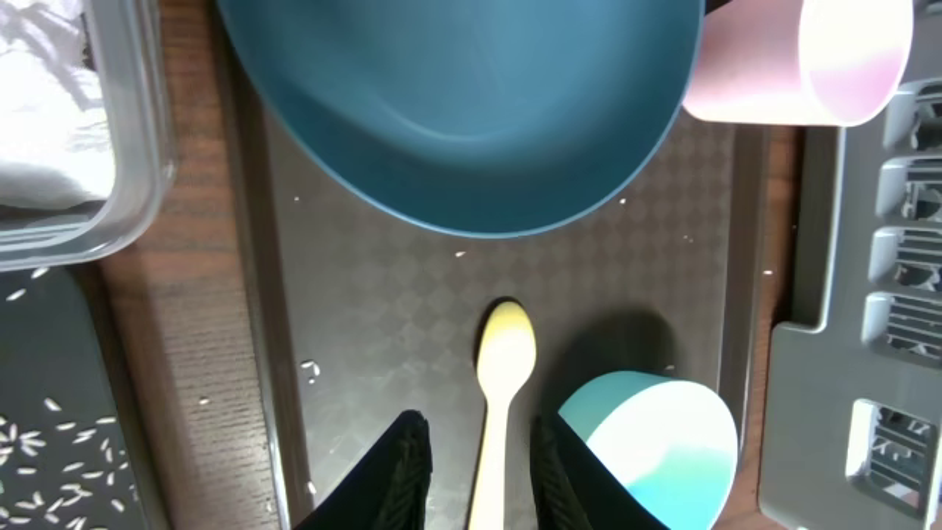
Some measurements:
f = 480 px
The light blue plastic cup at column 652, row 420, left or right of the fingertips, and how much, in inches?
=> 4.5 in right
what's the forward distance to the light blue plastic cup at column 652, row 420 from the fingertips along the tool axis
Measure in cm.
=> Roughly 16.1 cm
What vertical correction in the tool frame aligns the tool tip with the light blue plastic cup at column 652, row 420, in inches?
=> 6.0 in down
